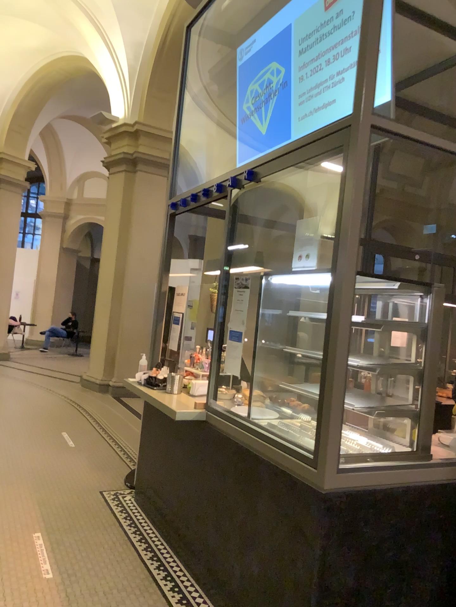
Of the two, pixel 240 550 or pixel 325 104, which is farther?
pixel 325 104

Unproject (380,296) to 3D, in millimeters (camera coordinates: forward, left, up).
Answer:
(2967, -895, 3)

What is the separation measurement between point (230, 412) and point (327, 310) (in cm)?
129

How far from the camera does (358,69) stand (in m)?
2.17

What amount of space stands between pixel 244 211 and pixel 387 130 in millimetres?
1525

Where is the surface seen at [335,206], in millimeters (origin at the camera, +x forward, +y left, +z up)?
(2469, -525, 442)

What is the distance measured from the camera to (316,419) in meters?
2.21

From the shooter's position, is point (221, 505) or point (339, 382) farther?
point (221, 505)

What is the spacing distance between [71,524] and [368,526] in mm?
2283

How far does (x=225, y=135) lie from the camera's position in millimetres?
4340

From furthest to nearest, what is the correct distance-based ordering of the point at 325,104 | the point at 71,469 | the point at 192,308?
the point at 71,469, the point at 192,308, the point at 325,104

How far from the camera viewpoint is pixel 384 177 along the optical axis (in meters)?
3.06

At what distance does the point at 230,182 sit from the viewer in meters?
3.35

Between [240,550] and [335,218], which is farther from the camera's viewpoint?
[240,550]

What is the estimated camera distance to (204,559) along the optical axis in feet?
9.68

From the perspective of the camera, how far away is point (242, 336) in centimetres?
301

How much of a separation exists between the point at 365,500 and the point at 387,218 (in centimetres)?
165

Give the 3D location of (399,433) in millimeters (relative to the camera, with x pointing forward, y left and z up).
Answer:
(2676, -907, -725)

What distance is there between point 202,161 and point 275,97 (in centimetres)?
95

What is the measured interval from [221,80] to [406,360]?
2.94 metres

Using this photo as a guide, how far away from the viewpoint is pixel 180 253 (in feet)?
14.1

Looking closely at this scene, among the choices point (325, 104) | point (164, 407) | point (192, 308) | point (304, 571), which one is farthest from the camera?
point (192, 308)

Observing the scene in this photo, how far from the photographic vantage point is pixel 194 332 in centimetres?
416
